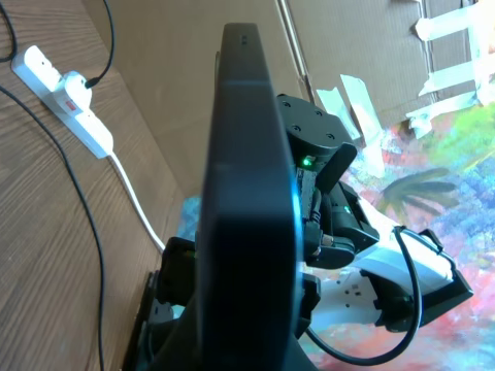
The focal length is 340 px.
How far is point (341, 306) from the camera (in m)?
0.451
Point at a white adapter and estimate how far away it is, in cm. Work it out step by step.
Pixel: (62, 92)
Endpoints: (25, 50), (113, 140)
Apparent span = √((113 - 25)² + (140 - 50)²) = 126 px
Physical span ≈ 19.9 cm
Depth = focal length · physical span / apparent span = 340 · 19.9 / 126 = 53.7 cm
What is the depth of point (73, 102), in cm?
50.3
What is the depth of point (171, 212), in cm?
86.7
